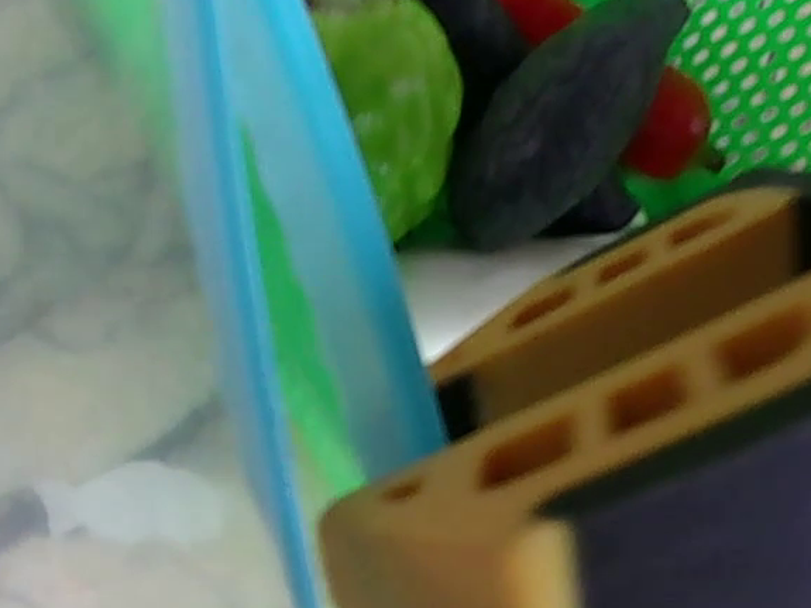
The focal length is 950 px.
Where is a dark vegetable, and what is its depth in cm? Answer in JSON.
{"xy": [555, 133], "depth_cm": 23.4}
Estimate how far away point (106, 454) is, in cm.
23.8
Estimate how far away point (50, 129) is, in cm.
25.2
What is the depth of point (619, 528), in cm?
6.4
